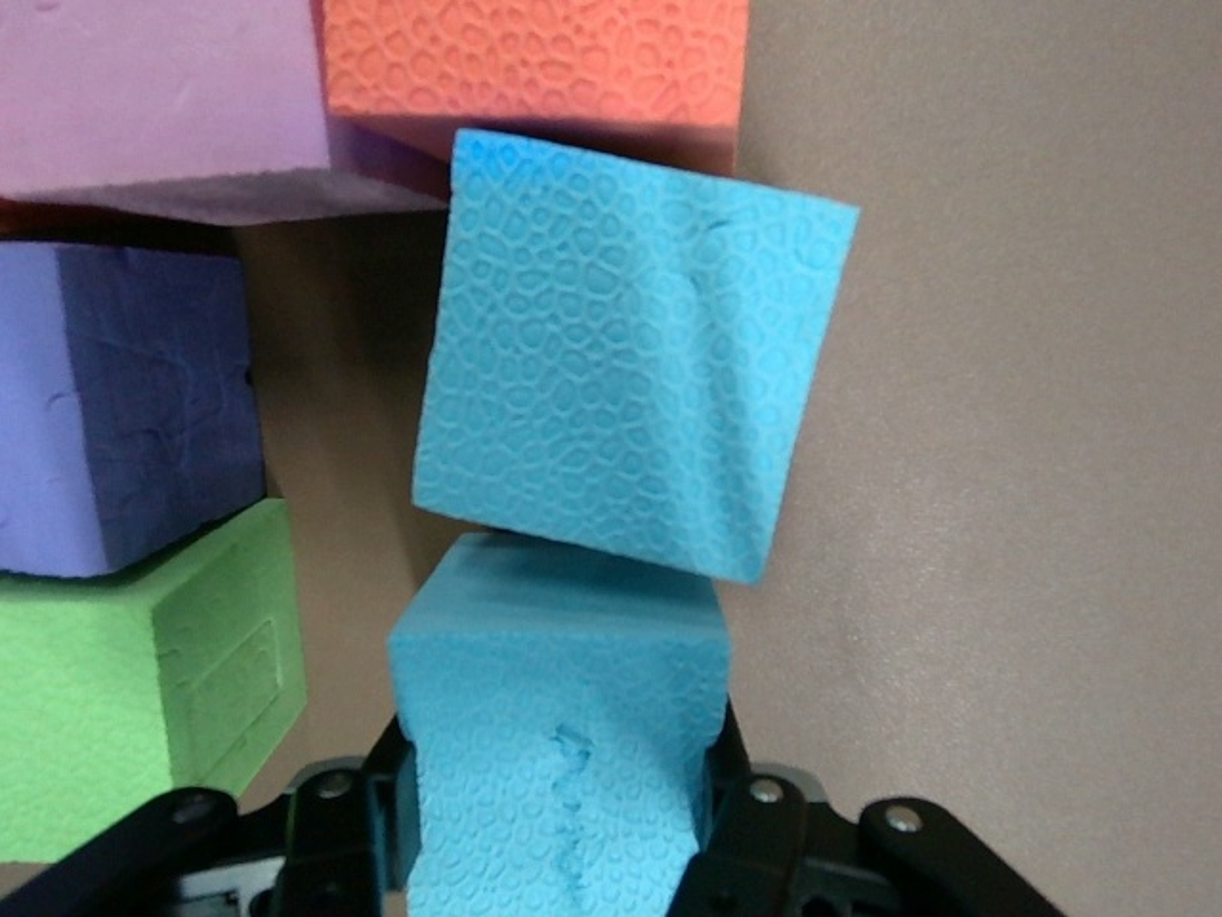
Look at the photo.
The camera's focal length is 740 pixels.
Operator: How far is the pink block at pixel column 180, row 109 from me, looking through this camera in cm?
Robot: 11.1 cm
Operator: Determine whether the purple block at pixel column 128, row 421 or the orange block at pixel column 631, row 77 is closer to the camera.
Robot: the orange block
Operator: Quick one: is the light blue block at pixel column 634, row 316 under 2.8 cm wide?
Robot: no
